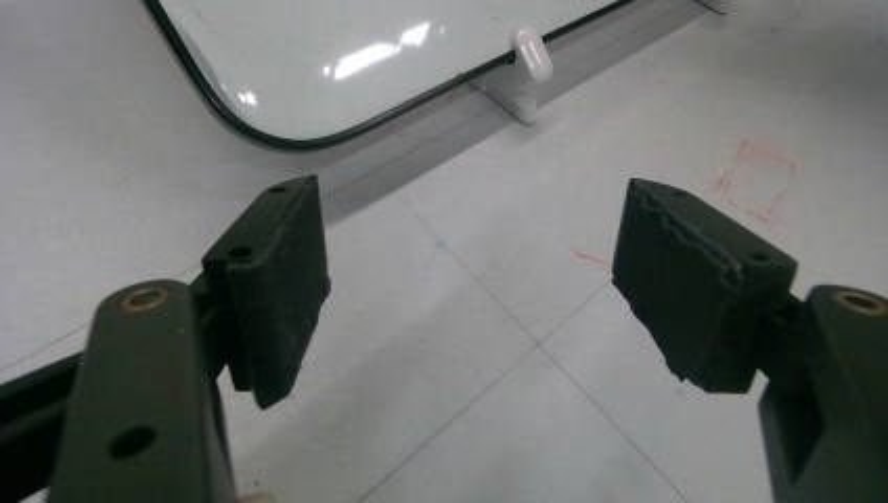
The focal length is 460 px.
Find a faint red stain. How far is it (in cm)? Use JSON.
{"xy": [752, 183], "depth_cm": 20.1}
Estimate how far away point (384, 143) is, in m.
0.191
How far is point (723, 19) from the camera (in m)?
0.270
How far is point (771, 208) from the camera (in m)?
0.194
